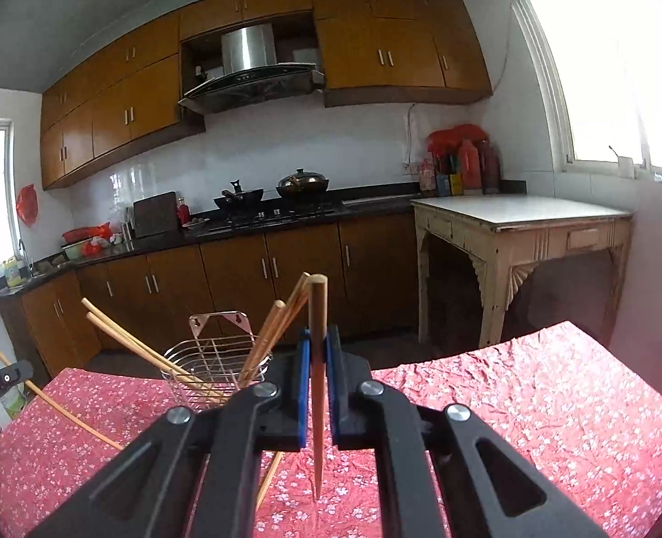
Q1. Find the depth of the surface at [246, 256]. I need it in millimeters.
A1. 1442

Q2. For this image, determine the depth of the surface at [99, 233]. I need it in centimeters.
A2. 174.3

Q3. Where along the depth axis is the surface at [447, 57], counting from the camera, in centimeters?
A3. 131.3

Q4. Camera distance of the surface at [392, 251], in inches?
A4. 57.8

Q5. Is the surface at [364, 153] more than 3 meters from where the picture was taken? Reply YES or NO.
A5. NO.

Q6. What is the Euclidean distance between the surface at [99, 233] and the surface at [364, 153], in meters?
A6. 2.238

